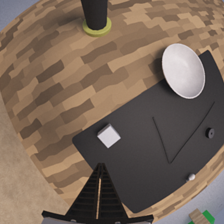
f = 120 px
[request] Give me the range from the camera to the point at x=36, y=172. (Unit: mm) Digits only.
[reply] 301
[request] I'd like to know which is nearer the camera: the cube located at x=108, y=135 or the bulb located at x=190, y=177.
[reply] cube
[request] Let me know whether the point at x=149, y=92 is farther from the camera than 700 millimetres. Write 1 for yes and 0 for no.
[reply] 0
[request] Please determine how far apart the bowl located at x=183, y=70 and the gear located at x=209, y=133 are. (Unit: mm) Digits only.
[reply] 252
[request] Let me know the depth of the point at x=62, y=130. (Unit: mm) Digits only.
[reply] 317
